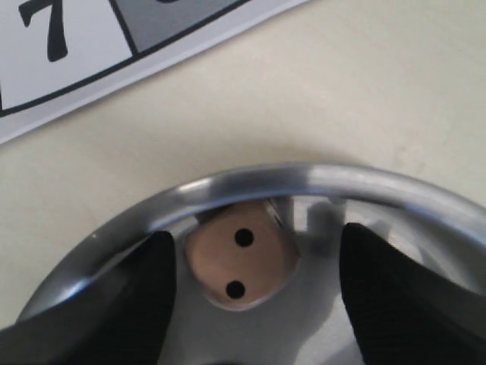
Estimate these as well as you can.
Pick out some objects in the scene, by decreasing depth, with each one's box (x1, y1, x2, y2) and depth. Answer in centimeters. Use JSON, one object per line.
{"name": "metal bowl", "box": [20, 163, 486, 365], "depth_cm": 13.9}
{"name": "white printed number sheet", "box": [0, 0, 308, 143], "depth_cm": 13.5}

